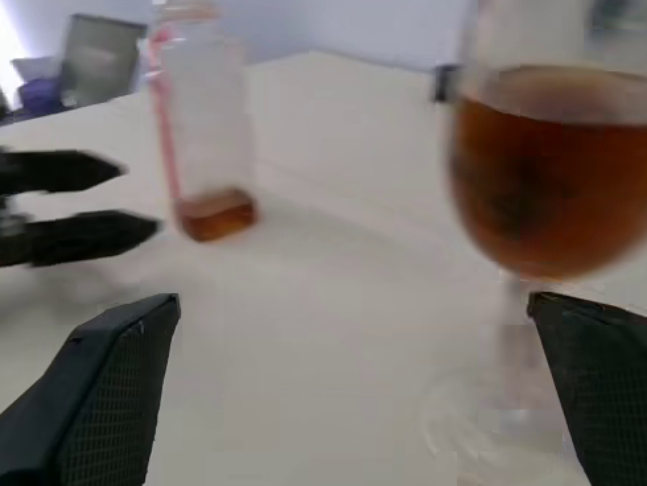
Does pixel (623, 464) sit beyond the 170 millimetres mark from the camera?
Nope.
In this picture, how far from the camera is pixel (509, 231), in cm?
15.9 centimetres.
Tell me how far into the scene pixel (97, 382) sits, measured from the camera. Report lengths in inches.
2.6 inches.
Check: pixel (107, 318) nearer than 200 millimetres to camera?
Yep.
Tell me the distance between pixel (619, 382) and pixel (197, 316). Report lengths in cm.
26.2 centimetres.
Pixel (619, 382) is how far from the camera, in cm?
7.7 centimetres.
